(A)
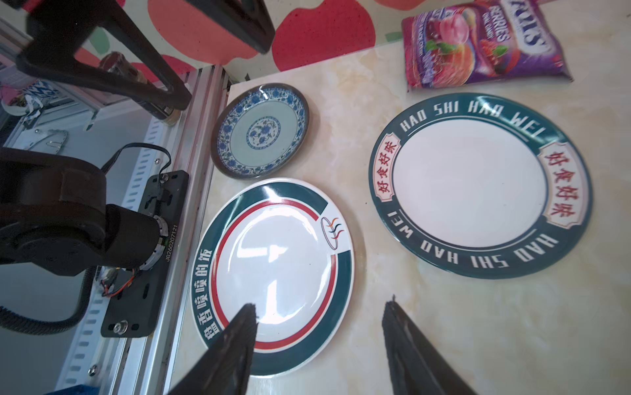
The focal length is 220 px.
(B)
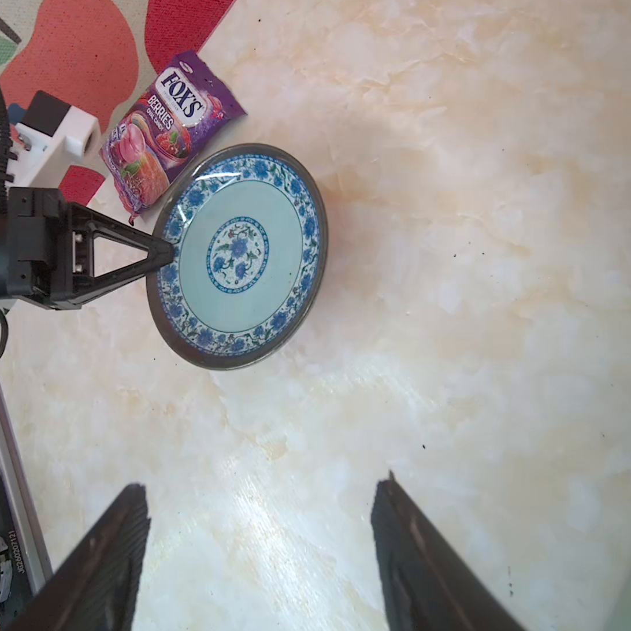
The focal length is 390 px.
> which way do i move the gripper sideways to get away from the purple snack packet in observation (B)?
right
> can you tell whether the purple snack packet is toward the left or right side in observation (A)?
right
